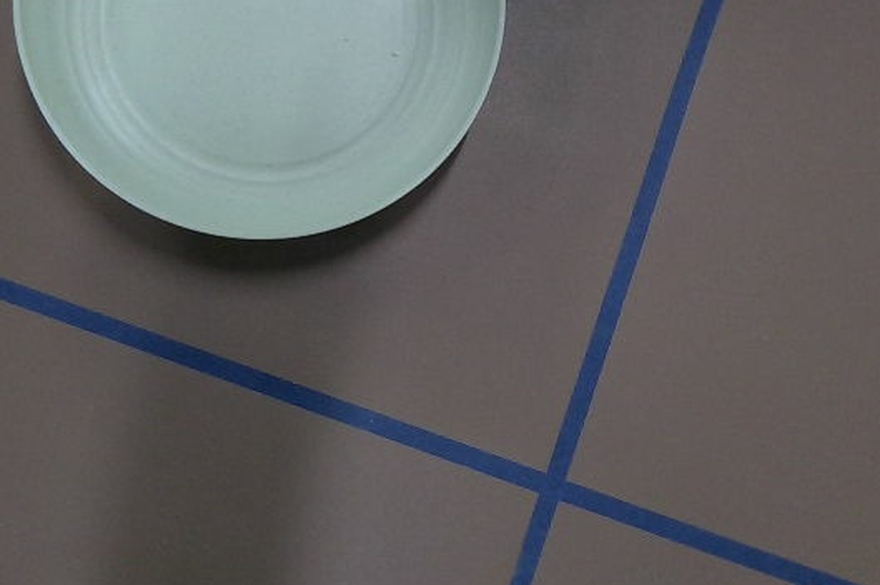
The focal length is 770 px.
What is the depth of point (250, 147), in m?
0.377
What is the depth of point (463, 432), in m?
0.379
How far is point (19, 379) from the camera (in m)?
0.374
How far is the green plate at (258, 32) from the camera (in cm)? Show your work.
Actual size ≈ 22.5 cm
Edge pixels: (19, 44), (499, 44)
Apparent size = 499 - 19 = 480 px
Distance from the camera = focal length · actual size / apparent size = 770 · 22.5 / 480 = 36.1 cm
